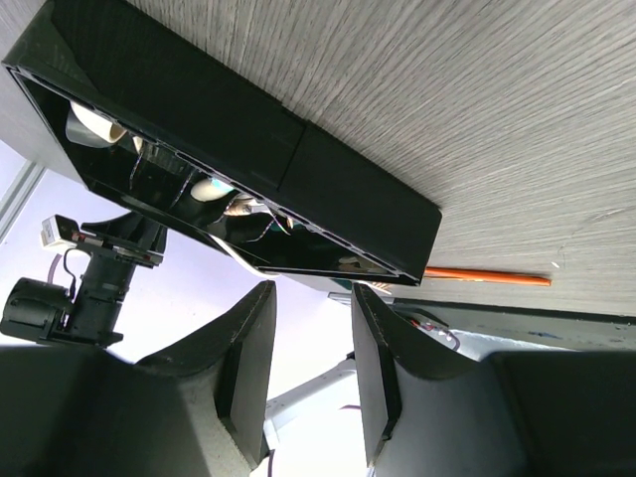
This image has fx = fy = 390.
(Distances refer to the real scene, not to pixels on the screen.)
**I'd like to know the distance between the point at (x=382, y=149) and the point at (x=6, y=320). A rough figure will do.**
Approx. 50 cm.

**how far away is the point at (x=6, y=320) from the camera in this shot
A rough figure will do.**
Approx. 46 cm.

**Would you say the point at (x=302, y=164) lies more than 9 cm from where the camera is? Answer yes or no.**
Yes.

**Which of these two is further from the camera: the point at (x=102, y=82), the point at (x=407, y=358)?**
The point at (x=102, y=82).

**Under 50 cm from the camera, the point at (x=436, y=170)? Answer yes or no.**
Yes.

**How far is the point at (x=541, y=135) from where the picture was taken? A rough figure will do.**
Approx. 15 cm.

